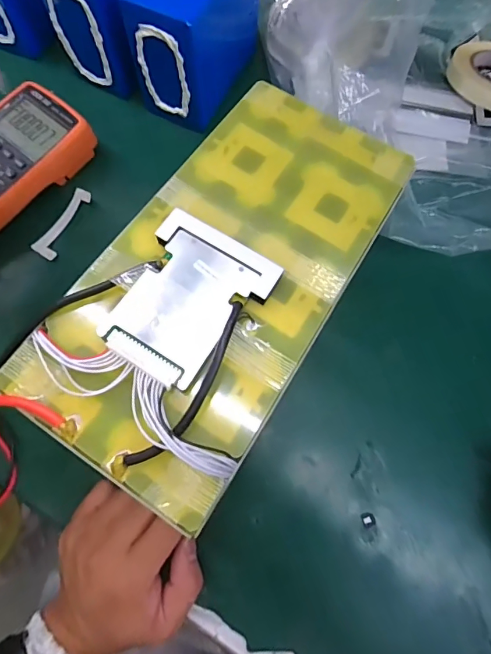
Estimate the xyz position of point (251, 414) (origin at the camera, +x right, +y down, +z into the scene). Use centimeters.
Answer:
(0.4, 4.7, 25.4)

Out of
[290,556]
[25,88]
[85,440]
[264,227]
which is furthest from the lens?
[25,88]

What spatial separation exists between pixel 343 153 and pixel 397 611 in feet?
1.143

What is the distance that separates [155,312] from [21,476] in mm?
214

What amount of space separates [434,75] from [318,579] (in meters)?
0.542

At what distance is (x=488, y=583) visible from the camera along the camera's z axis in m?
0.368

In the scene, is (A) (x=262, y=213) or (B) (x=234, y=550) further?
(B) (x=234, y=550)

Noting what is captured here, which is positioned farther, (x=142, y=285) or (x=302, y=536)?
(x=302, y=536)

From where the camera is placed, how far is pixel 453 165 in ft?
1.472

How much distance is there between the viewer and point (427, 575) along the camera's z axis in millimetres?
369

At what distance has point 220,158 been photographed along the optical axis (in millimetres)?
298

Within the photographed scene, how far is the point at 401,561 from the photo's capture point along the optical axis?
0.370 meters

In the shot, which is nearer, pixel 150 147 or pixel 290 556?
pixel 290 556

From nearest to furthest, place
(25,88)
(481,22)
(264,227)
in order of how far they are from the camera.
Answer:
(264,227) < (25,88) < (481,22)

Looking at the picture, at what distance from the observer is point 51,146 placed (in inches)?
16.15

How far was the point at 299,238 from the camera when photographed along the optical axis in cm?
28.2

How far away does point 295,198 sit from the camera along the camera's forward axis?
0.290 m

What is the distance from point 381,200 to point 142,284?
171 millimetres

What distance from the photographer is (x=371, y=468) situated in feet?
1.266

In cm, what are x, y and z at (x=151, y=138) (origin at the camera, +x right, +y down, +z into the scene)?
(-10.5, -21.1, 46.1)

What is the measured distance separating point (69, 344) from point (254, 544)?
8.71 inches

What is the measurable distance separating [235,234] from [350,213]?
81 millimetres

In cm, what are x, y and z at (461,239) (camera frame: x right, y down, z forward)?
(21.5, -8.9, 41.4)
